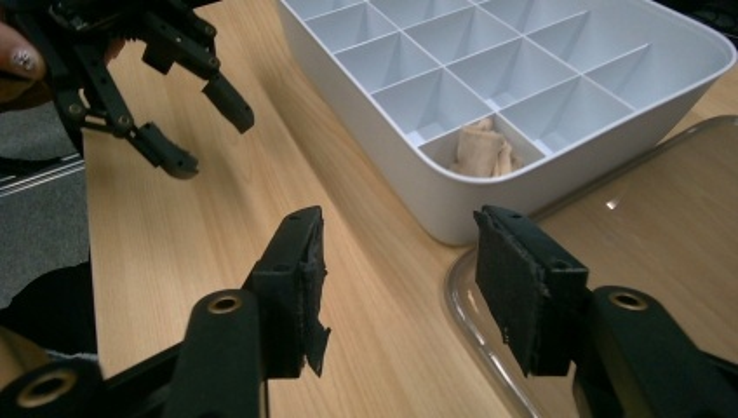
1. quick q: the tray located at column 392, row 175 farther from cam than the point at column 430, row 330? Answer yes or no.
Yes.
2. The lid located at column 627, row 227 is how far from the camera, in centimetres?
26.2 cm.
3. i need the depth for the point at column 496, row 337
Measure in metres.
0.224 m.
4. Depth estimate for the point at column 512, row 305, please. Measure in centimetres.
7.9 cm.
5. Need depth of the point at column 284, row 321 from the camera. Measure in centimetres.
7.0 cm.
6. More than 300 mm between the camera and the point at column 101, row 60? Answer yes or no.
No.
